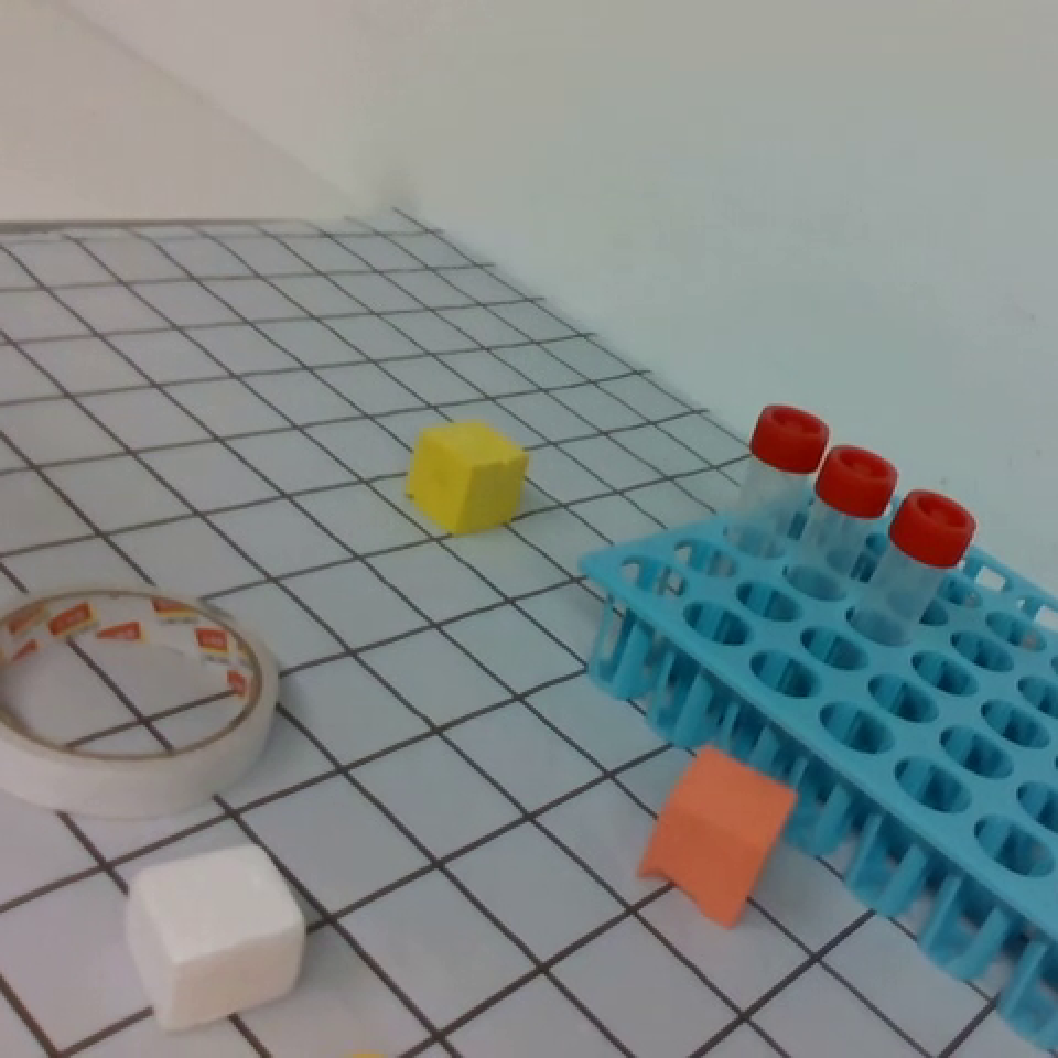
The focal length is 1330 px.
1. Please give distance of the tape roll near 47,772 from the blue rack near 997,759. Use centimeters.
~30.3 cm
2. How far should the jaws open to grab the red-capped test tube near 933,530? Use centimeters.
~2.3 cm
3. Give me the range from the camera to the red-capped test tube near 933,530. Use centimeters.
~48.2 cm
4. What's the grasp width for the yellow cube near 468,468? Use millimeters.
~46 mm
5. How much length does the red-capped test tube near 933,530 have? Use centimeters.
~5.9 cm
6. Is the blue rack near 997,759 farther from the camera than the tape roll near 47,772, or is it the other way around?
the blue rack
